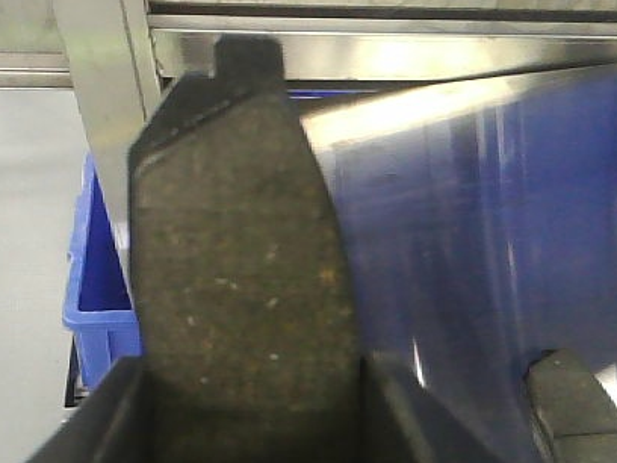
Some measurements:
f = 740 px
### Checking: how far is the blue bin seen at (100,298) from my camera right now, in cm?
~90.7 cm

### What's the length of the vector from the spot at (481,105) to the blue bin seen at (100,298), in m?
~0.541 m

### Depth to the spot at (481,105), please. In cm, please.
~57.2 cm

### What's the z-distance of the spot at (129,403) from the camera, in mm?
~99 mm

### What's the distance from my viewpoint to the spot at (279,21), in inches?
~22.7 in

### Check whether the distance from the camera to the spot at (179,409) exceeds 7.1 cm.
Yes

